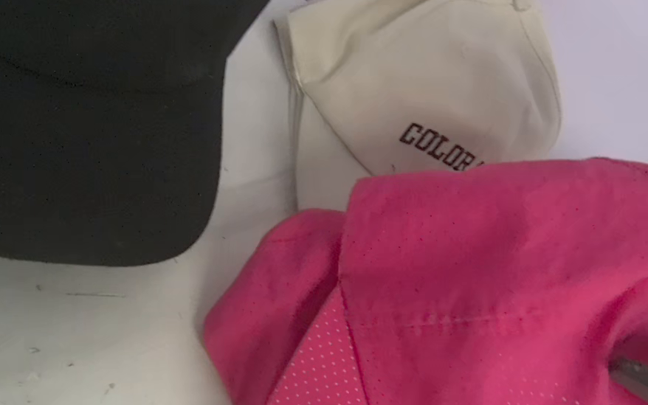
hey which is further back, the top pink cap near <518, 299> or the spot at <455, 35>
The spot at <455, 35>
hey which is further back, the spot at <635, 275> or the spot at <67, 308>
The spot at <67, 308>
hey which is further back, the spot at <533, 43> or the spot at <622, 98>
The spot at <622, 98>
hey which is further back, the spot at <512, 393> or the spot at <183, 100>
The spot at <183, 100>
